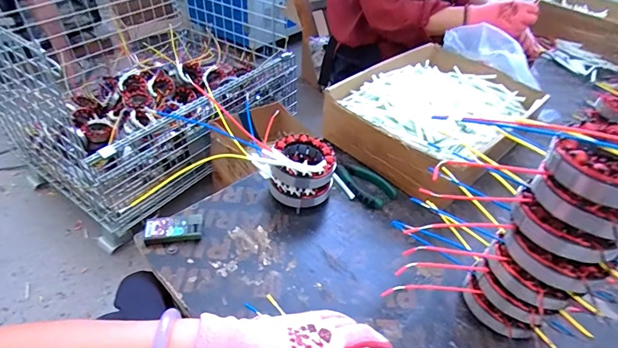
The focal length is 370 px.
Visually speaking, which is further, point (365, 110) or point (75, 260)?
point (75, 260)

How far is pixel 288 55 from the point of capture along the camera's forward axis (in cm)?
127.8

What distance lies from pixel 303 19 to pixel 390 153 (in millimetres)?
761

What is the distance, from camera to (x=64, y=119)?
1148mm

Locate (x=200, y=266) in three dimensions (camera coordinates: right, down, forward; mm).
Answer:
(-125, 107, 432)

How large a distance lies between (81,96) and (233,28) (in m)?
0.595

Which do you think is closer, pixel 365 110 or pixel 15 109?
pixel 365 110

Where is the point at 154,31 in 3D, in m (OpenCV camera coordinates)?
(-0.659, -0.607, 1.593)

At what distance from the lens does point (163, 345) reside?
0.272 m

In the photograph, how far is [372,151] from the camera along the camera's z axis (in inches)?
21.69

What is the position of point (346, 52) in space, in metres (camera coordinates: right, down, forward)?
(0.104, -0.337, 1.033)

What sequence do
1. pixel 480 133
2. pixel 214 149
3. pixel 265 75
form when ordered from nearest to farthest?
pixel 480 133 → pixel 214 149 → pixel 265 75

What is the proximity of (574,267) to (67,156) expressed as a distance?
45.34 inches

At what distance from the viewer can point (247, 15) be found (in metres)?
1.440

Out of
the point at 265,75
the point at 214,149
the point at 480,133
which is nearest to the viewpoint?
the point at 480,133

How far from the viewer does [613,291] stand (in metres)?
0.449

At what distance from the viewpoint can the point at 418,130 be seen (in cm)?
52.0

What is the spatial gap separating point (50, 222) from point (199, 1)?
927 millimetres

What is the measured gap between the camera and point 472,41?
708 mm

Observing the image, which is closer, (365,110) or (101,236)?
(365,110)

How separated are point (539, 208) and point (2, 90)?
4.528 feet

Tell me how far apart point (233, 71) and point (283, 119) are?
0.301m

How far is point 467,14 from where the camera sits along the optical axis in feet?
2.717
